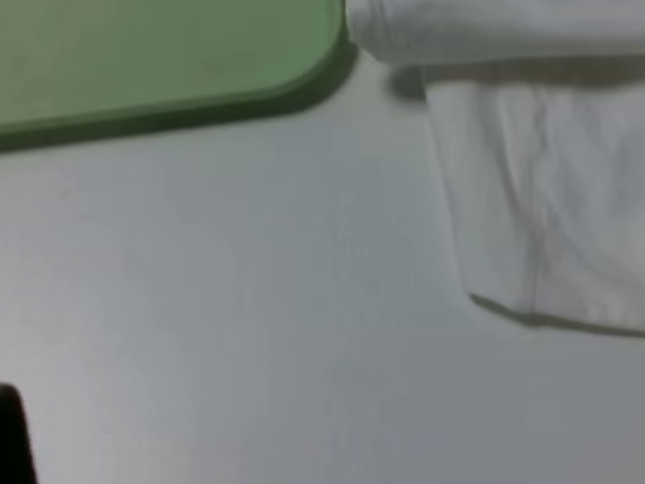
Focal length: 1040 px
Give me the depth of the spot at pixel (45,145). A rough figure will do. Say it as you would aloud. thirteen inches
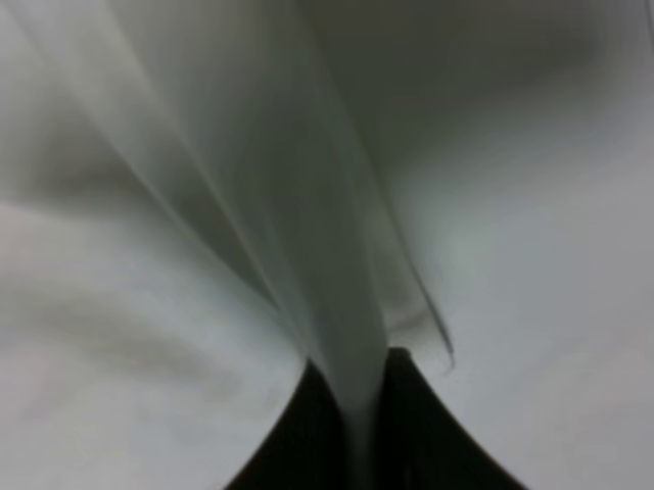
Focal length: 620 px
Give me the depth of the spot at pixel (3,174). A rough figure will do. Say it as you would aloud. five inches
